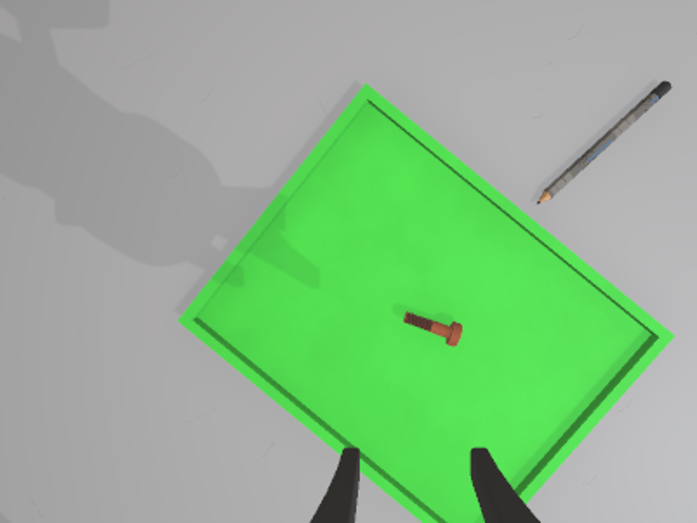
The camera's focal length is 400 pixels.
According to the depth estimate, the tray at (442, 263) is 252 mm from the camera.
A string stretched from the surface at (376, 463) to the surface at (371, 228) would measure 155 mm.
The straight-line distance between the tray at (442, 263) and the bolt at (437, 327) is 41 mm.
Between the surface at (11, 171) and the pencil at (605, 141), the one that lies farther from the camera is the surface at (11, 171).
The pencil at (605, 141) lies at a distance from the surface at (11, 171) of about 390 mm.
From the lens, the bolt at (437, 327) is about 244 mm away.
